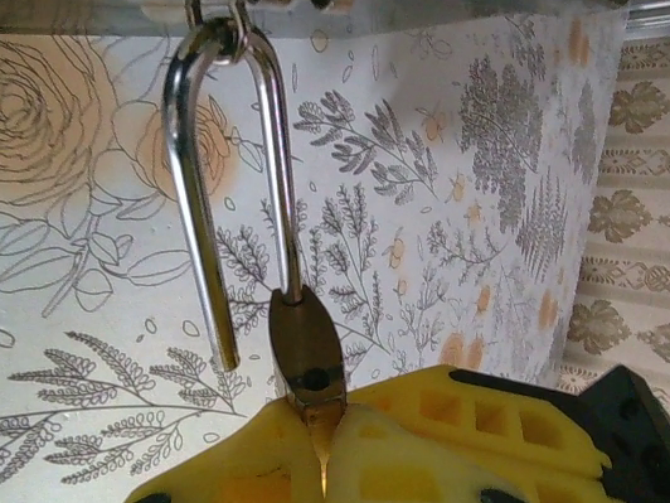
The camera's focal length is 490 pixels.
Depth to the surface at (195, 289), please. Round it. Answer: Around 13cm.
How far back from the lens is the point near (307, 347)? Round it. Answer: Looks like 9cm.
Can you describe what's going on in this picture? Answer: Yellow gripper fingers are by the brownish end of a shiny, bent metal piece hanging from a small ring, in front of a white surface printed with flowers and leafy sprigs.
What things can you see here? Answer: Metal hook, yellow gripper fingers, floral-printed surface, patterned curtain or wallpaper
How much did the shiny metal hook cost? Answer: Can't tell from the photo
